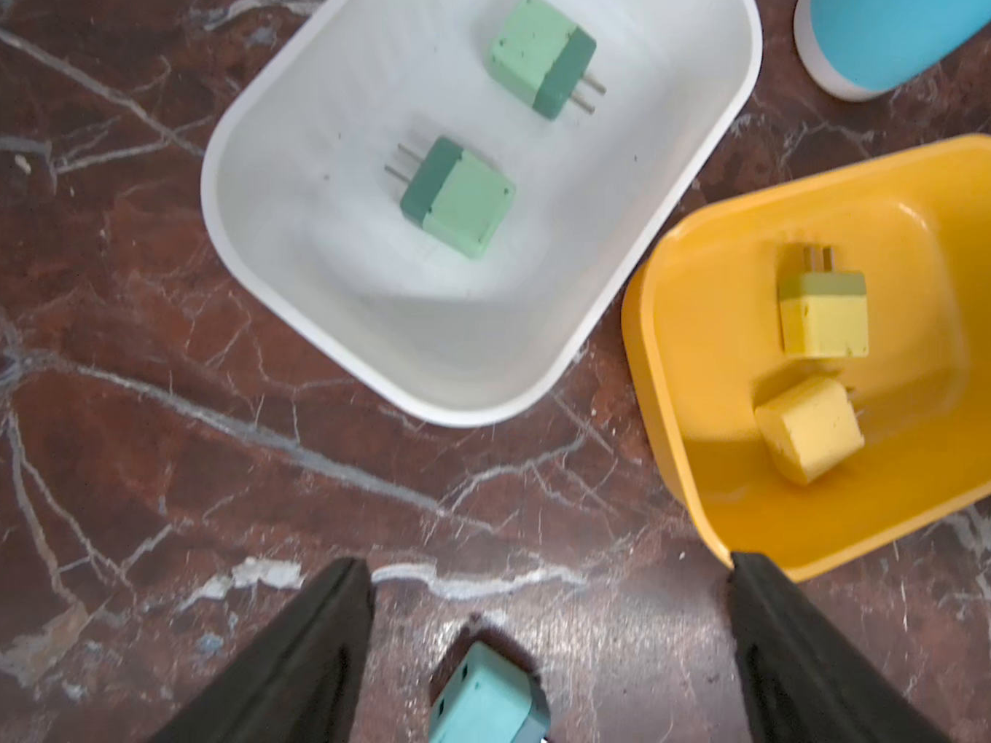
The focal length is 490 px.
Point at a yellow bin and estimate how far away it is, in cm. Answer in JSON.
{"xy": [970, 386], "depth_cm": 30.9}
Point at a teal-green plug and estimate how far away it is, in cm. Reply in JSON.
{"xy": [543, 49], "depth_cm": 25.1}
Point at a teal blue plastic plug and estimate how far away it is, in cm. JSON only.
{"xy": [490, 704], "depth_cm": 22.8}
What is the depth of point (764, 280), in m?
0.295
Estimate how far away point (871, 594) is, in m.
0.299
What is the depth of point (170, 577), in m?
0.230
